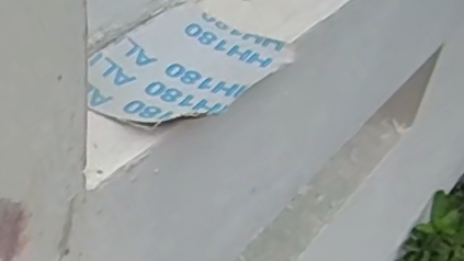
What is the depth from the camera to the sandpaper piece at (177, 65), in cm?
31.1
